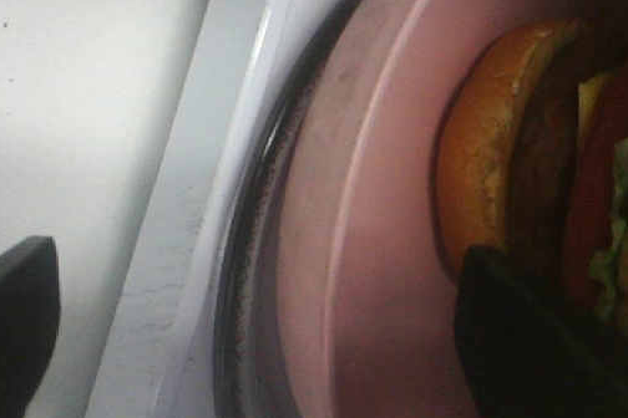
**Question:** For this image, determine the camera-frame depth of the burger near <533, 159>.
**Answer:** It's roughly 184 millimeters from the lens.

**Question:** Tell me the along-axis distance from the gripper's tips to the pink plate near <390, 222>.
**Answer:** About 71 millimeters.

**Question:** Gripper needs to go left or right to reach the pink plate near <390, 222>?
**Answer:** It's right for the pink plate near <390, 222>.

